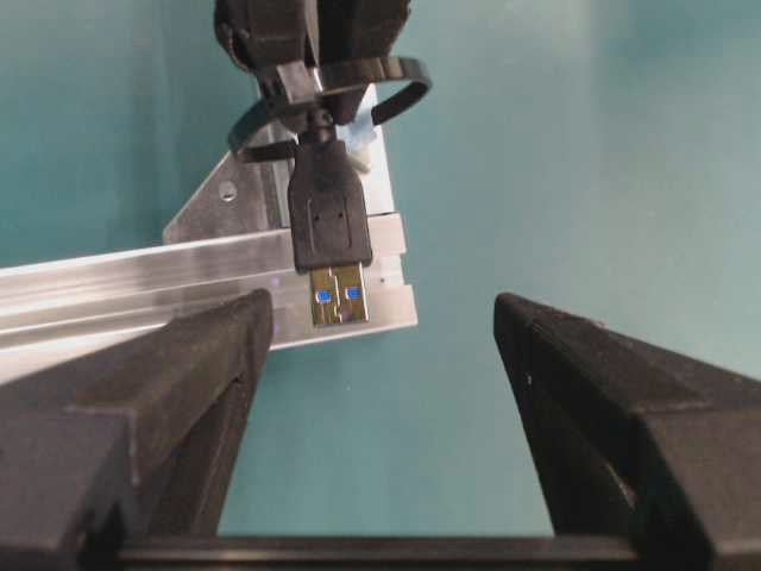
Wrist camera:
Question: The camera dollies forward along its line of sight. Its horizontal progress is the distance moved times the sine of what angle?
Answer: 11°

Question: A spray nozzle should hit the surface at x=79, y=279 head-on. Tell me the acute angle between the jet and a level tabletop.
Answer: 72°

